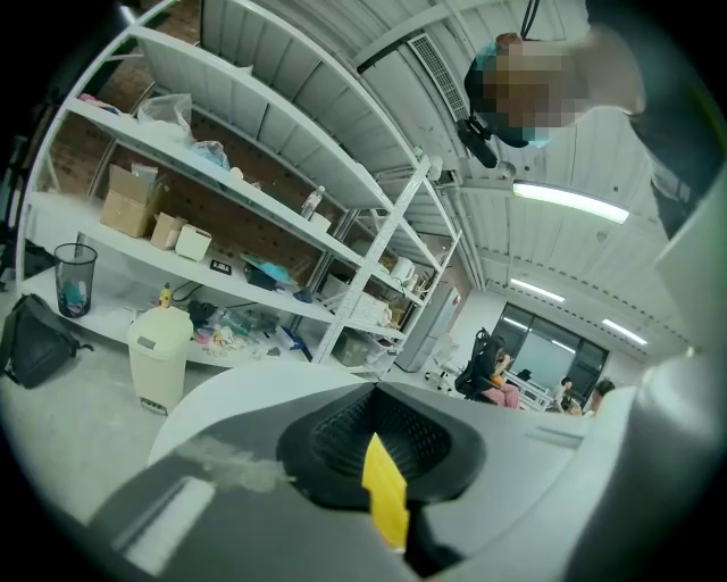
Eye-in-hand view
Prompt: Please give distance of point column 457, row 346 from point column 289, row 180. Use feet. Tell me briefly.
Response: Measured in 3D, the distance from point column 457, row 346 to point column 289, row 180 is 14.0 feet.

Prompt: distance from point column 492, row 382 to point column 274, row 225? Use feet. Tell me briefly.
Response: Point column 274, row 225 lies at a distance from point column 492, row 382 of about 8.2 feet.

Prompt: From where this photo was taken, how far away is point column 492, row 382? Use feet. Tell me briefly.
Response: The depth of point column 492, row 382 is 4.7 feet.

